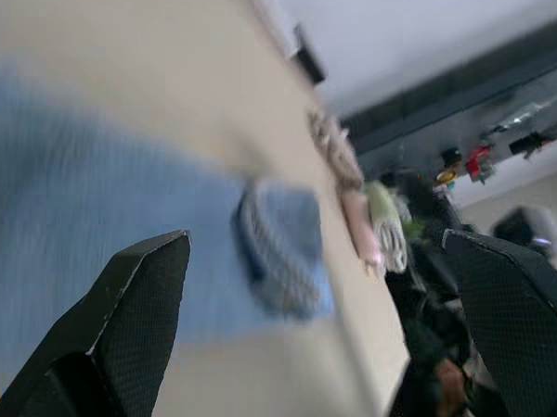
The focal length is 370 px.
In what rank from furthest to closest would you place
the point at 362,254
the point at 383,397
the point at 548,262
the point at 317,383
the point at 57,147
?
the point at 362,254 → the point at 383,397 → the point at 317,383 → the point at 57,147 → the point at 548,262

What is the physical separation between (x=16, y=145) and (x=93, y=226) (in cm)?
3.8

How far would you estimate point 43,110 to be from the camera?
0.141 m

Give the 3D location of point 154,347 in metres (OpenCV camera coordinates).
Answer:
(-0.026, 0.030, 0.078)

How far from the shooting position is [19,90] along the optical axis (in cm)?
13.8

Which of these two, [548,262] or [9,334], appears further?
[9,334]

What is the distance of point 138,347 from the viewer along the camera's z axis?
7.0 cm

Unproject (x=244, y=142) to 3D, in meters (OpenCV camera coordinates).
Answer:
(-0.032, -0.063, 0.348)

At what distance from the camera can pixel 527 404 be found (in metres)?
0.067

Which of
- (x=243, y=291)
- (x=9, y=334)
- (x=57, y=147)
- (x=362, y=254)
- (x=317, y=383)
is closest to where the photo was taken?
(x=9, y=334)

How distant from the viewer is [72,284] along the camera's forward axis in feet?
0.427

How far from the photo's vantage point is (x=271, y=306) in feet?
0.848

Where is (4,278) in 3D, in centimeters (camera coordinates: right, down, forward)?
(-8.4, 2.1, 11.1)

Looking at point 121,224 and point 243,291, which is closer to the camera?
point 121,224

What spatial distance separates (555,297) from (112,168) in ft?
0.524

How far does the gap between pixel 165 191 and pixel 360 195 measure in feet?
1.780

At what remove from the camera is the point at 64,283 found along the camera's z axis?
0.128 m

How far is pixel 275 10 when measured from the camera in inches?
26.06

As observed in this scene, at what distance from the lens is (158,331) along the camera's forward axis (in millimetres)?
80

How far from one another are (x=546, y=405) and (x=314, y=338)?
0.919 ft

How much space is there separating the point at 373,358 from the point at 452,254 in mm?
452

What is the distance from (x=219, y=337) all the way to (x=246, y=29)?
46.8cm

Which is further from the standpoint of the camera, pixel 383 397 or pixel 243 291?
pixel 383 397
